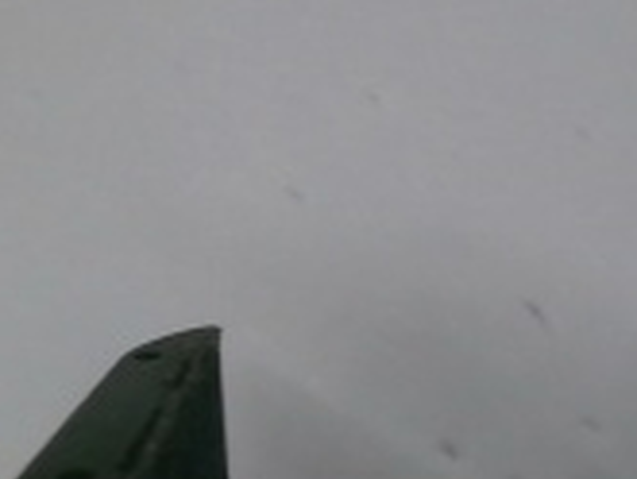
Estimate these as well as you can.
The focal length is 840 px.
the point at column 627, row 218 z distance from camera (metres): 0.156
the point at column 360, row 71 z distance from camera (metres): 0.179
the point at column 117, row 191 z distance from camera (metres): 0.169
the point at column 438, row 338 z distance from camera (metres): 0.147
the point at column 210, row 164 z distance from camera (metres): 0.171
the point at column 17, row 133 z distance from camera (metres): 0.179
